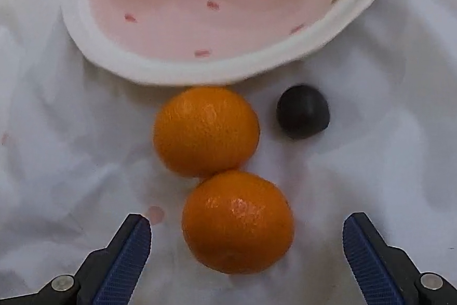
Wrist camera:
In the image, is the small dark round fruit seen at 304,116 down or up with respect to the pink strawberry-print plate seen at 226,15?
Down.
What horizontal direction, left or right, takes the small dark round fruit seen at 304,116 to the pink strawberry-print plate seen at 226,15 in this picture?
Left.
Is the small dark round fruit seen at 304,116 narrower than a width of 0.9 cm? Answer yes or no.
No.
